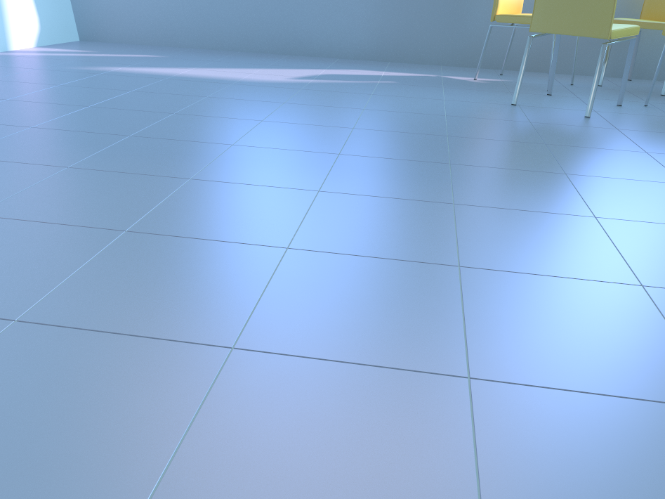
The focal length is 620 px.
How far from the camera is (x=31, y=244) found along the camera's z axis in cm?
125

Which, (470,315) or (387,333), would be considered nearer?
(387,333)

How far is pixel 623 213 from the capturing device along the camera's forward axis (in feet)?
5.26

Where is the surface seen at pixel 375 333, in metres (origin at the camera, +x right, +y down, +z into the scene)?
(0.07, 0.13, 1.00)

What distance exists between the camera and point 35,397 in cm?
81

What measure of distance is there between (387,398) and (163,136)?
1.52 metres

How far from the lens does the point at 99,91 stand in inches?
110

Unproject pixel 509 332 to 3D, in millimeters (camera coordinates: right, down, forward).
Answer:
(291, 137, 1023)

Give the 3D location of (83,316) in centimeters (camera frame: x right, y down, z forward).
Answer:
(-40, 11, 100)

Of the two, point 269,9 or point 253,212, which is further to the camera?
point 269,9

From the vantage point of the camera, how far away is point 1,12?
148 inches

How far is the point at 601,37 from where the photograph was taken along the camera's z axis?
2.68 meters

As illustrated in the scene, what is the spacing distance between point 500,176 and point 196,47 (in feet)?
10.6

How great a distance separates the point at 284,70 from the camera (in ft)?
12.0

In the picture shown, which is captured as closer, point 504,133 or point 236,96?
point 504,133

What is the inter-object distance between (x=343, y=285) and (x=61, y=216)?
688 millimetres

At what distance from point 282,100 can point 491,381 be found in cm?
213

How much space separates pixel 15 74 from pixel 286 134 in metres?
1.70

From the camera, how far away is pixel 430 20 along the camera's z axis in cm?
414

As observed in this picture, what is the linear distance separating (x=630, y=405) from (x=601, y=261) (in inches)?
20.2

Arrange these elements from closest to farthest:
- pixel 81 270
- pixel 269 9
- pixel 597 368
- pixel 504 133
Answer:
pixel 597 368 → pixel 81 270 → pixel 504 133 → pixel 269 9

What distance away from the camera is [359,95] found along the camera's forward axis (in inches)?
119

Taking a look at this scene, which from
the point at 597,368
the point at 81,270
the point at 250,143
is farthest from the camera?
the point at 250,143
